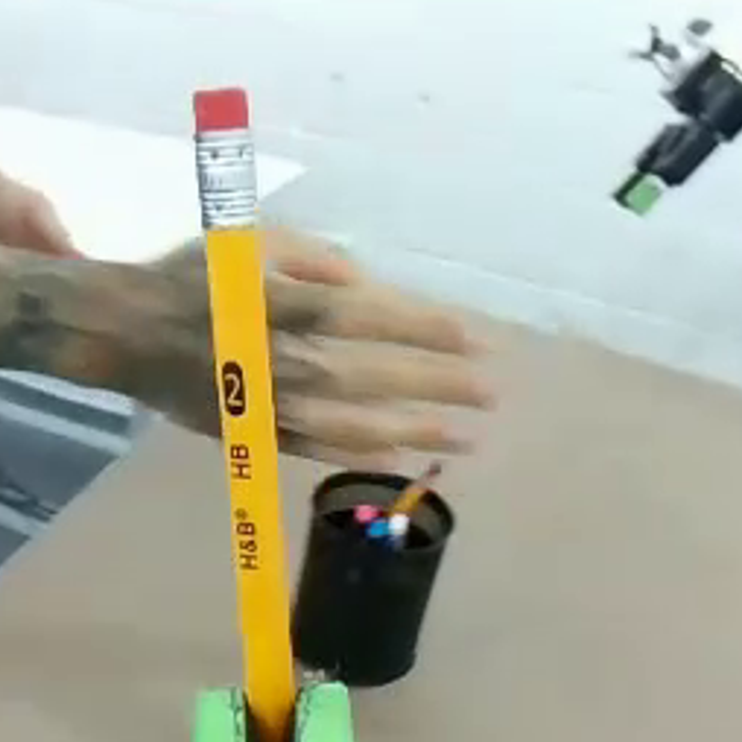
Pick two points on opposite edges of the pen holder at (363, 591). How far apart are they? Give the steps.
True size ~ 7.3 cm
Edge pixels: (301, 567), (430, 590)
Size in the image = sqrt((430 - 301)**2 + (590 - 567)**2) = 131 px
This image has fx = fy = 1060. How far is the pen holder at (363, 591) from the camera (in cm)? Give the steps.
Distance from the camera = focal length * true size / size in the image = 1060 * 7.3 / 131 = 59.1 cm
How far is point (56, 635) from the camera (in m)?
0.599
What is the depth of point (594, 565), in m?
0.722
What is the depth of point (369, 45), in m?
1.943
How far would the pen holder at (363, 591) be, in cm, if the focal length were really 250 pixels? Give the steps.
Distance from the camera = focal length * true size / size in the image = 250 * 7.3 / 131 = 13.9 cm
